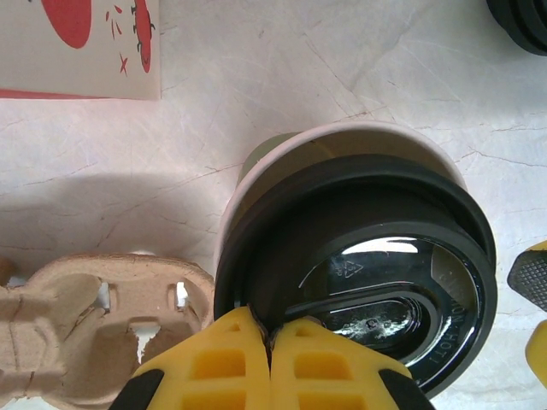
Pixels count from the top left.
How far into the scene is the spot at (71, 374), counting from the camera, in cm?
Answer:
19.4 cm
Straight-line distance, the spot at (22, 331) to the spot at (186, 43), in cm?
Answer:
17.3 cm
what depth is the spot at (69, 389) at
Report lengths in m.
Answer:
0.190 m
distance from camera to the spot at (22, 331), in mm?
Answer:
169 mm
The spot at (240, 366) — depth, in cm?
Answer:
7.1 cm
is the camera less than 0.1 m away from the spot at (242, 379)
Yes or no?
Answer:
Yes
